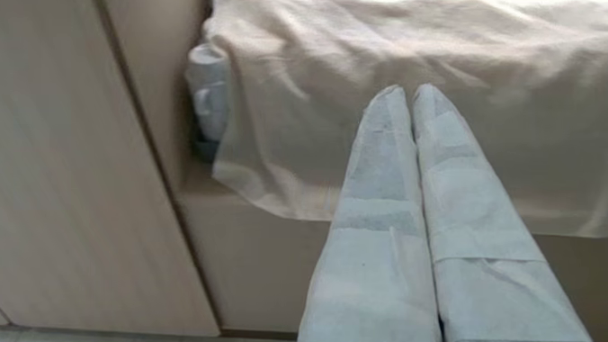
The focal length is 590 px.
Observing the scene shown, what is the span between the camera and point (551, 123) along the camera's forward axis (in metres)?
0.77

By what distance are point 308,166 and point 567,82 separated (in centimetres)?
37.5

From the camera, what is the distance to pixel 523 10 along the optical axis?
2.584 ft

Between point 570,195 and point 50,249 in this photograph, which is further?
point 50,249

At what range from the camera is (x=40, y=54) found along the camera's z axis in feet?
2.23

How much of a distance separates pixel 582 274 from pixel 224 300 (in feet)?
1.98

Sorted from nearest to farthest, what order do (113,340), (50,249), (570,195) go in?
(570,195), (50,249), (113,340)

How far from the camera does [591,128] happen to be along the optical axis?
755mm

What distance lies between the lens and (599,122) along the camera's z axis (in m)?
0.75

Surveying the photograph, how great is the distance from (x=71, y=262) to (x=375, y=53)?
1.978ft

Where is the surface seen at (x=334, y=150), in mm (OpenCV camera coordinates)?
(45, -31, 848)

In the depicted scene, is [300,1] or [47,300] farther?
[47,300]

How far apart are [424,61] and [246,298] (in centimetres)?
52.7

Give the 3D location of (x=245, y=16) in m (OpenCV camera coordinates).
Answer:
(-0.084, -0.226, 0.853)

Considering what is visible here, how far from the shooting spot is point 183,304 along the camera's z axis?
1.06 m

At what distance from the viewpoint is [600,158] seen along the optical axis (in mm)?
763

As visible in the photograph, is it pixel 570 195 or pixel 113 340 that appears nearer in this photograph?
pixel 570 195

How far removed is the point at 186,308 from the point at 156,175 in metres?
0.35

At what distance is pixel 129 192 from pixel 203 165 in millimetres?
116

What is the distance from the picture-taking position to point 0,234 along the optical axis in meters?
0.97

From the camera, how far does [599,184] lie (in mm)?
770

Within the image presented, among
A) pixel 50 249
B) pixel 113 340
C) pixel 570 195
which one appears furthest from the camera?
pixel 113 340

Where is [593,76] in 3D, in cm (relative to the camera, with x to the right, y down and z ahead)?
(38.1, -12.4, 73.2)
